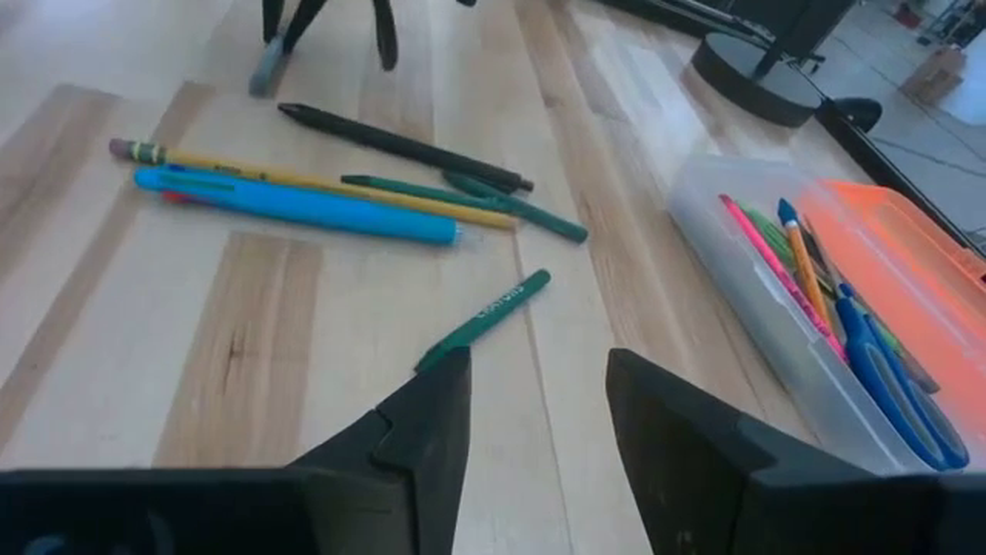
### How far off is the black marker located at (x=404, y=142) from whoever took this picture?
about 11.0 inches

### In this wrist-cam shot, is the black marker located at (x=404, y=142) right of the fingers? Write 1 for yes and 0 for no.
0

